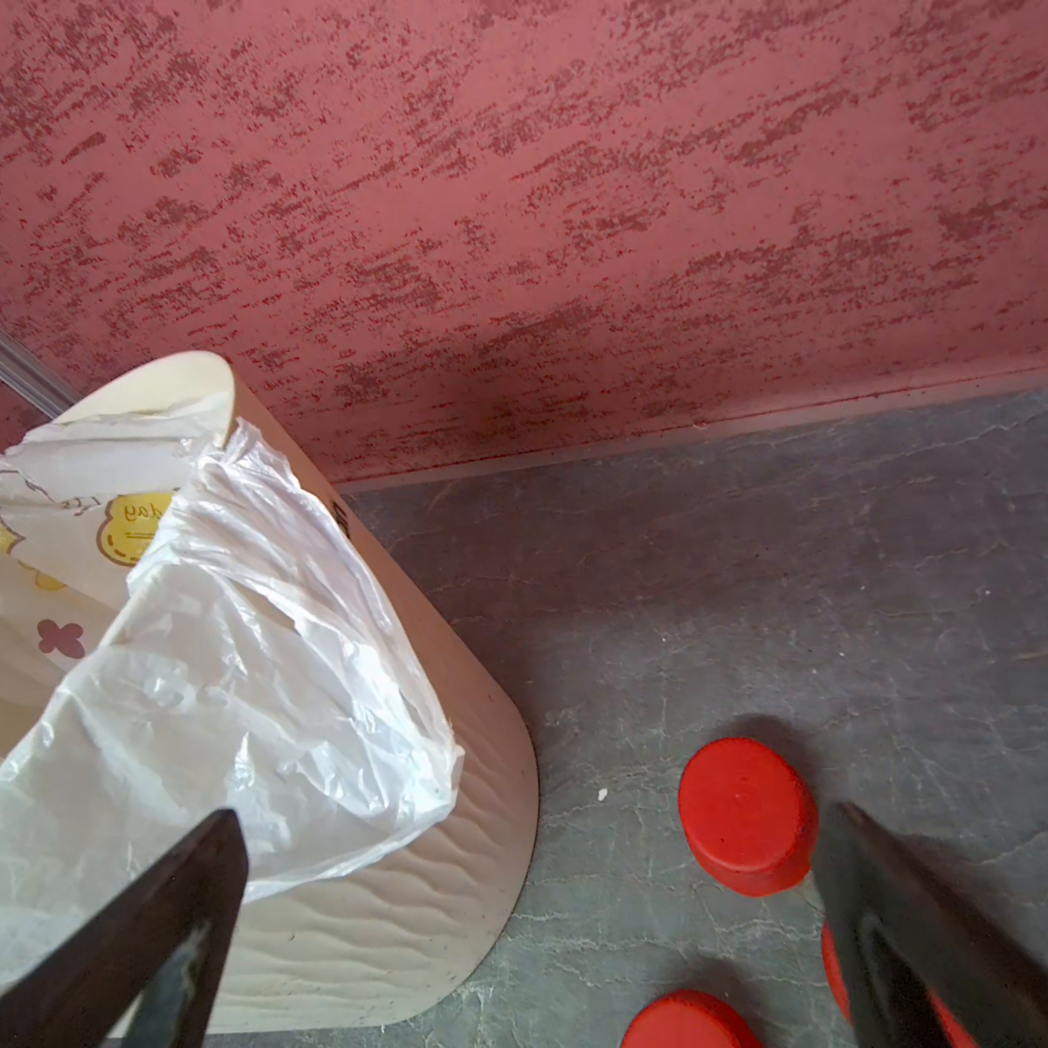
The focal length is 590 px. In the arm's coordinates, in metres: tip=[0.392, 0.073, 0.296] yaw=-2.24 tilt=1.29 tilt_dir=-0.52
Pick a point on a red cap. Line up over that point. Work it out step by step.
Red cap: at (747, 805)
Where the gripper would land: (800, 1045)
Gap right in the picture ≈ 0.005 m (as if seen from straight overhead; perspective puts the point's pixel left of the landing spot)
Gap up in the picture ≈ 0.087 m
Picture right, in the arm's axes = (cos(yaw), sin(yaw)) = (cos(-2.24), sin(-2.24)) = (-0.620, -0.784)
Picture up, in the arm's axes = (-sin(yaw), cos(yaw)) = (0.784, -0.620)
Move = gap right * picture right + gap up * picture up = 0.005 * (-0.620, -0.784) + 0.087 * (0.784, -0.620) = (0.065, -0.058) m
New position = tip + move = (0.392, 0.073) + (0.065, -0.058) = (0.457, 0.015) m
Length of the move = sqrt(0.065^2 + (-0.058)^2) = 0.087 m
Already lined up (within 0.02 m)? 0.087 >= 0.02, so no
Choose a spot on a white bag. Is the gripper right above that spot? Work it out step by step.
White bag: at (246, 696)
Where the gripper would land: (800, 1045)
Gap right in the picture ≈ -0.100 m
Gap up in the picture ≈ 0.055 m
Picture right, in the arm's axes = (cos(yaw), sin(yaw)) = (cos(-2.24), sin(-2.24)) = (-0.620, -0.784)
Picture up, in the arm's axes = (-sin(yaw), cos(yaw)) = (0.784, -0.620)
Move = gap right * picture right + gap up * picture up = -0.100 * (-0.620, -0.784) + 0.055 * (0.784, -0.620) = (0.105, 0.044) m
New position = tip + move = (0.392, 0.073) + (0.105, 0.044) = (0.497, 0.117) m
Length of the move = sqrt(0.105^2 + 0.044^2) = 0.114 m
Lined up (within 0.02 m)? 0.114 >= 0.02, so no
